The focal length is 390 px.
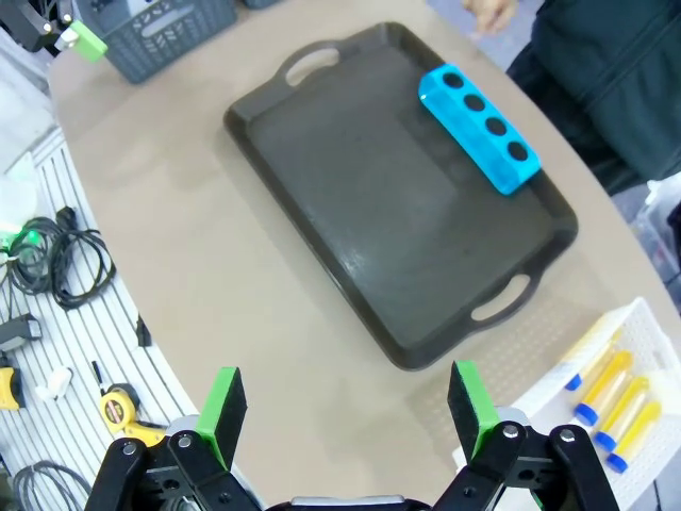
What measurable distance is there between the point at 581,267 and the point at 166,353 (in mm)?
528

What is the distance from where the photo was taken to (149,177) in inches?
18.54

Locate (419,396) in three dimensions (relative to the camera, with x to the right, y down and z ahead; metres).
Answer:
(0.088, 0.148, 0.408)

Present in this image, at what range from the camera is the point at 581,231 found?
1.427 ft

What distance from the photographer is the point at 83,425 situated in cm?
53.9

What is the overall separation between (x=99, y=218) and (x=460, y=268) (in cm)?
47.9

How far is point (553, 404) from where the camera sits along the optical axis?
1.305 ft

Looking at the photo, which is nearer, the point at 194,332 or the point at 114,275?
the point at 194,332

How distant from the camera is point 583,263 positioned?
427 mm

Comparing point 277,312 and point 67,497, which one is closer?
point 277,312

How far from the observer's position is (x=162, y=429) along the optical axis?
1.675ft

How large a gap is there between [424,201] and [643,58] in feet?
1.226

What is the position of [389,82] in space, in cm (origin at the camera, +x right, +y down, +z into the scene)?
(6.6, -24.4, 48.0)

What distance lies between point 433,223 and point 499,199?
0.092m

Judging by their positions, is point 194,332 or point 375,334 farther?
point 194,332

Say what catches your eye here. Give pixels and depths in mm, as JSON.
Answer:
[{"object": "tubes", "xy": [612, 399], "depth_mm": 371}]

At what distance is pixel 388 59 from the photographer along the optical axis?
48.8 cm

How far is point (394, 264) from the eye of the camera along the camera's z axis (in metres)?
0.433
